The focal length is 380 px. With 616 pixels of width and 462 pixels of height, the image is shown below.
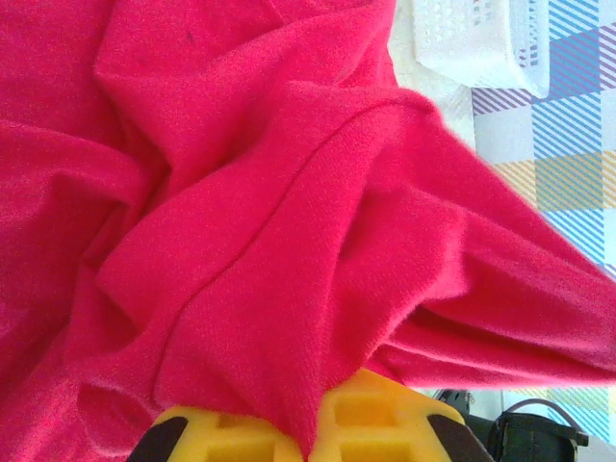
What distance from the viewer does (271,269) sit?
0.251ft

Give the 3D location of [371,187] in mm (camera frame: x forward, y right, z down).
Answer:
(87, 16, -10)

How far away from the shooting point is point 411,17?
0.427 m

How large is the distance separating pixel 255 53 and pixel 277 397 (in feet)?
0.539

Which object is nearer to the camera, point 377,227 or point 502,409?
point 377,227

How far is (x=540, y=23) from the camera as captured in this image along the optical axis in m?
0.522

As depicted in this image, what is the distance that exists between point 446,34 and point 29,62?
0.387m

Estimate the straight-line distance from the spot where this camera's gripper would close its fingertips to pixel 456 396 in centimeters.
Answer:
51.9

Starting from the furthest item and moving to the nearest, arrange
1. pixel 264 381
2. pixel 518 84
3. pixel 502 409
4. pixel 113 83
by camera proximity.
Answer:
pixel 502 409 → pixel 518 84 → pixel 113 83 → pixel 264 381

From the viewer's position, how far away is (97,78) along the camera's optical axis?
0.156m

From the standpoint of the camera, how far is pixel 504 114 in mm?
626

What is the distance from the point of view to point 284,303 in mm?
73

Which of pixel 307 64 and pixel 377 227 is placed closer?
pixel 377 227

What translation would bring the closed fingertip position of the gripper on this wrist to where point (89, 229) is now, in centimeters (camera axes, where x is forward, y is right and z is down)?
(5.4, -8.4, -3.6)

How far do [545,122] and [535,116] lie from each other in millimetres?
17

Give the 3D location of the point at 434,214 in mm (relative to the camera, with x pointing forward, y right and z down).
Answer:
(81, 28, -4)

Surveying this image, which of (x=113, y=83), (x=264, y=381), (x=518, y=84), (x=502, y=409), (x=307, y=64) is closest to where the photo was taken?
(x=264, y=381)

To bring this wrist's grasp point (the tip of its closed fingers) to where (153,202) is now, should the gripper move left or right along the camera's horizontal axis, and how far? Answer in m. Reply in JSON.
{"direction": "left", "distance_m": 0.063}

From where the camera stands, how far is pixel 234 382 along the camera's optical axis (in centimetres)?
6.8

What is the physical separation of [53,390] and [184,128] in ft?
0.357

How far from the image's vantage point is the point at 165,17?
0.588ft

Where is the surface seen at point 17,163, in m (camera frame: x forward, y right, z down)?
(0.131, -0.100, -0.024)

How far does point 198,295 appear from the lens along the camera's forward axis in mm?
78

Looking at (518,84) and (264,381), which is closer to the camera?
(264,381)

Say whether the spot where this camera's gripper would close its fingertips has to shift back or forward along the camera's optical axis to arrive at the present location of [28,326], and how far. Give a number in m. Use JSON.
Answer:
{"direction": "forward", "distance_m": 0.043}

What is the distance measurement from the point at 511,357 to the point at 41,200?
6.21 inches

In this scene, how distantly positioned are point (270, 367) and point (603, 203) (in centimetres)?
68.9
